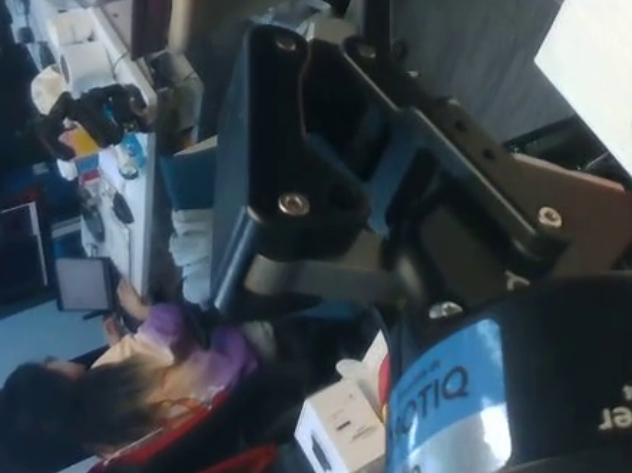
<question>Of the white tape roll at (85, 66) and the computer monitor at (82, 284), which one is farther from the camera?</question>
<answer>The computer monitor</answer>
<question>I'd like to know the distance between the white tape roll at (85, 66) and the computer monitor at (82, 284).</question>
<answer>113.7 centimetres</answer>
